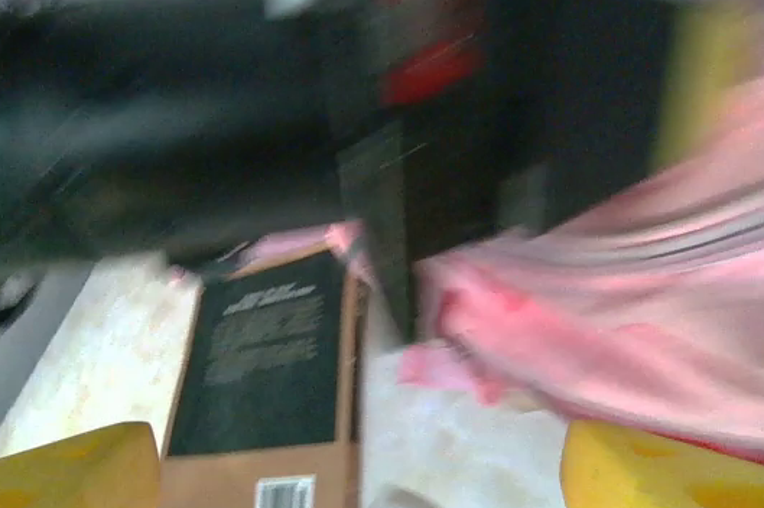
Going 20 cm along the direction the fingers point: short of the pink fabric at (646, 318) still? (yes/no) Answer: no
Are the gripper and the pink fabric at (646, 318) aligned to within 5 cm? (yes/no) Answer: no
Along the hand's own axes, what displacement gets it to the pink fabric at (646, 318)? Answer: 8.3 cm to the right, 2.0 cm down, 6.7 cm forward
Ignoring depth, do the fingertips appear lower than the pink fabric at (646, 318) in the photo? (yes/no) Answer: yes
